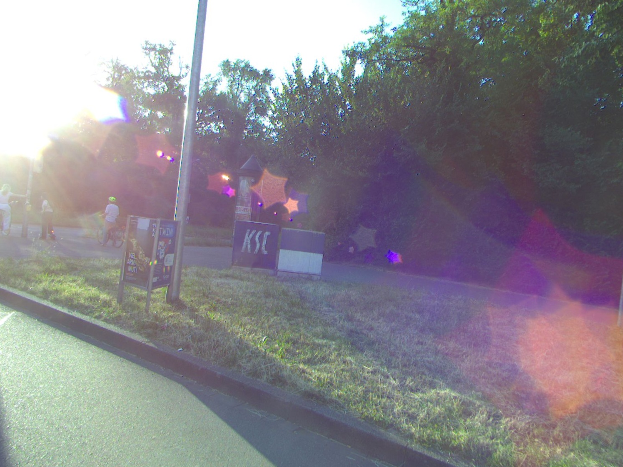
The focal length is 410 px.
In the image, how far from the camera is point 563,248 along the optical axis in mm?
13277

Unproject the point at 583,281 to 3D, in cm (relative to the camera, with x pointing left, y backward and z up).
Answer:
(-873, -1291, -150)

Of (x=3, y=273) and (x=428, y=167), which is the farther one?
(x=428, y=167)

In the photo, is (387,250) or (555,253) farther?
(387,250)

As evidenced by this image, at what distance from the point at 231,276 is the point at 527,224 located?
429 inches

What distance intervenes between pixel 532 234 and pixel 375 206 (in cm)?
590

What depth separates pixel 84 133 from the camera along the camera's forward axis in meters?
36.5

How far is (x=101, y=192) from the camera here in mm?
41916

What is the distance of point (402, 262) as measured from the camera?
16695 mm

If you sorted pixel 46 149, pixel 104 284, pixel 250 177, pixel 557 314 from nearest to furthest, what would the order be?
pixel 104 284, pixel 557 314, pixel 250 177, pixel 46 149

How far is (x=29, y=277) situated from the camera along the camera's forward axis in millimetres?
7071

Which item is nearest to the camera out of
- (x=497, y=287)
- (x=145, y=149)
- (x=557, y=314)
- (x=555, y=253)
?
(x=557, y=314)

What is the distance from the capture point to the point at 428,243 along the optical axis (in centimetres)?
1564

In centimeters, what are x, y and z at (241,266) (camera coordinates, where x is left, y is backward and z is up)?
(177, -1053, -82)

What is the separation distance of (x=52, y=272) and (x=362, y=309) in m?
5.76

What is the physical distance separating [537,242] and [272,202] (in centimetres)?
5299

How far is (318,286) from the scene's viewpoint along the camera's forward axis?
9016 mm

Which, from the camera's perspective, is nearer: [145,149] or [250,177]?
[250,177]

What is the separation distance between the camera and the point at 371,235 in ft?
56.1

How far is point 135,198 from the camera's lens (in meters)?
44.8

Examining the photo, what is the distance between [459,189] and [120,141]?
117 ft

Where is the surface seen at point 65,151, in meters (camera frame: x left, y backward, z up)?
(23.78, -40.56, 7.61)

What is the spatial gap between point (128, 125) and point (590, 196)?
41.0 m
